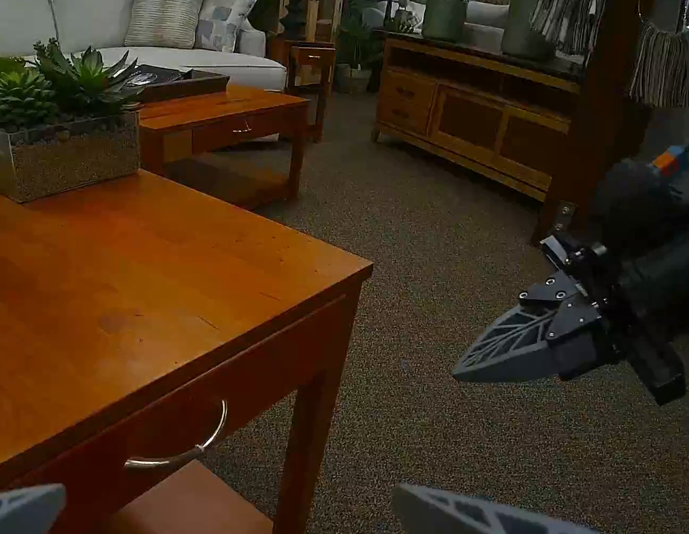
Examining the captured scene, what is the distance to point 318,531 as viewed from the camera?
93.6 cm

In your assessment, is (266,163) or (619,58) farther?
(266,163)

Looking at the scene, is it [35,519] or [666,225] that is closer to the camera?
[35,519]

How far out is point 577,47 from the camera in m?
2.08

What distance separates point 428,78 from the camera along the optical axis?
3.27 metres

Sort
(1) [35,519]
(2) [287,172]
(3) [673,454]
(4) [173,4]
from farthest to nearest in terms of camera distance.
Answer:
1. (4) [173,4]
2. (2) [287,172]
3. (3) [673,454]
4. (1) [35,519]

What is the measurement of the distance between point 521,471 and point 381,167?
222.2 cm

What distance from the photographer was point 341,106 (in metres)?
4.65

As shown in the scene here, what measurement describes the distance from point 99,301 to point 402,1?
602.0 cm

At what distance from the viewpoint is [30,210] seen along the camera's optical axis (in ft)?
1.91

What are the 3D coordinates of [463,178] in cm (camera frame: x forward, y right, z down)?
(320.2, 69.1, -50.9)

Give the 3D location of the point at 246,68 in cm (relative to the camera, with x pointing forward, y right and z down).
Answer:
(281.3, -49.3, -106.9)

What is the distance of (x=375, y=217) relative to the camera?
2.43 meters

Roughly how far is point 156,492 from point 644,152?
2.74m

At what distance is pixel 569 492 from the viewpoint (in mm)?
1169

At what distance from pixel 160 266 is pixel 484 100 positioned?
2780 mm

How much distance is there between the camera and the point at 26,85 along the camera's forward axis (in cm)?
58.5

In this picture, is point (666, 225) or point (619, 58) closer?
point (666, 225)

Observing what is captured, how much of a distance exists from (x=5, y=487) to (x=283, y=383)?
296 millimetres

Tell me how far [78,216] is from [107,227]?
0.159ft

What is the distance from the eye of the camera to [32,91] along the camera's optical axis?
1.924 feet

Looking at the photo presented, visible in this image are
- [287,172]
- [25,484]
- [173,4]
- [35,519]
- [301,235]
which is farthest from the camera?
[173,4]

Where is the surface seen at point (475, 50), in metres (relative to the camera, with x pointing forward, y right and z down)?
(2.997, 0.717, -1.164)
